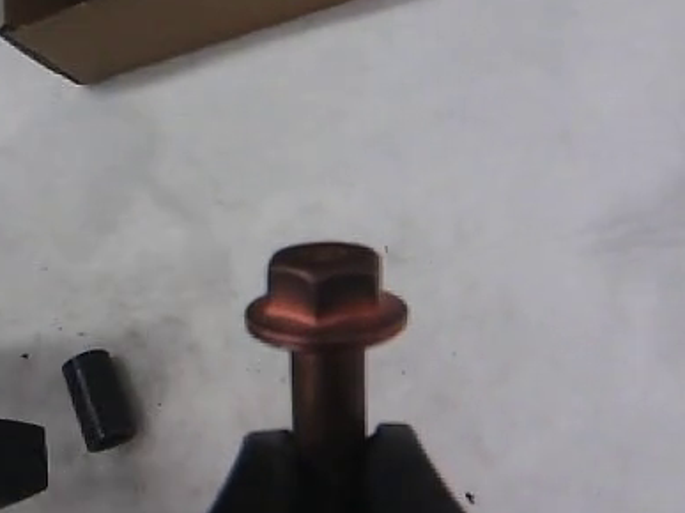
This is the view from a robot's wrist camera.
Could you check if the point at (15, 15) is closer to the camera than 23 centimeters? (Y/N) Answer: N
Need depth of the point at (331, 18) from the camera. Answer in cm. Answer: From where the picture was taken, the point at (331, 18) is about 32.8 centimeters away.
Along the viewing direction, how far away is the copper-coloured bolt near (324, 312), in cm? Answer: The estimated depth of the copper-coloured bolt near (324, 312) from the camera is 9.8 centimeters.
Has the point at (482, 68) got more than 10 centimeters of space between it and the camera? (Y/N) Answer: Y
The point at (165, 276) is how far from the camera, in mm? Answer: The estimated depth of the point at (165, 276) from the camera is 324 millimeters.
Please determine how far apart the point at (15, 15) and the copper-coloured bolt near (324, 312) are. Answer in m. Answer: The 3D distance between the point at (15, 15) and the copper-coloured bolt near (324, 312) comes to 0.280 meters.
